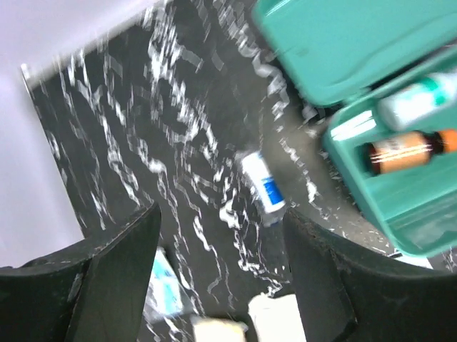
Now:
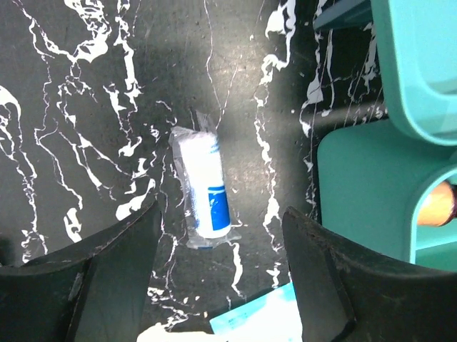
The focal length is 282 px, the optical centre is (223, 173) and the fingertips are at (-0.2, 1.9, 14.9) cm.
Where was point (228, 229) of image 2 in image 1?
[283, 203]
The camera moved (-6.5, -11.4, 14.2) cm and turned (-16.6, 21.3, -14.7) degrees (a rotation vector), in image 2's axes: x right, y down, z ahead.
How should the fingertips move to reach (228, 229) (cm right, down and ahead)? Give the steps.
Same point in image 1: (283, 203)
Lens distortion: small
With the camera's turn undone = (283, 203) rotated by (16.6, -21.3, 14.7) degrees = (178, 121)
Shift in y = 121 - 229 = -108 px
Pixels from centre = 121 - 173 = -52 px
Depth = (focal length · move down - pixels from centre · move ahead) / shift = (282 · (-11.4) - (-52) · 14.2) / (-108) = (-3214.8 - (-738.4)) / (-108) = -2476.4 / (-108) = 22.9 cm
Right of the camera = (x - centre x) · depth / focal length = (228 - 223) · 22.9 / 282 = 0.4 cm
Down from the camera = (y - centre y) · depth / focal length = (229 - 173) · 22.9 / 282 = 4.5 cm
Offset = (right, down, depth) - fingertips = (0.4, 4.5, 22.9) - (-0.2, 1.9, 14.9) = (0.6, 2.6, 8.0) cm
Between the fingers? no
